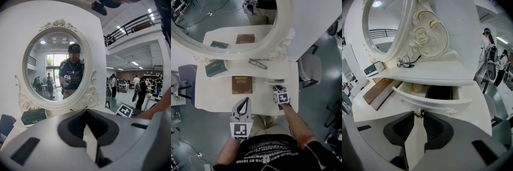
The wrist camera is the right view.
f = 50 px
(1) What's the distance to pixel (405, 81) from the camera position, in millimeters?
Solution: 116 mm from the camera.
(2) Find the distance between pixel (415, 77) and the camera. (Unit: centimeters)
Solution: Roughly 10.6 cm.
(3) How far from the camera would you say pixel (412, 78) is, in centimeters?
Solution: 10.7 cm from the camera.
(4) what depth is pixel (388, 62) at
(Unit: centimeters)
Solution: 26.3 cm or so.
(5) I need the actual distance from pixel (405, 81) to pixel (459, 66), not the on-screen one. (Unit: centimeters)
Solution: Somewhere around 15.1 cm.
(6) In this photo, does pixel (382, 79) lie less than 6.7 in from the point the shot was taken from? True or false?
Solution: false
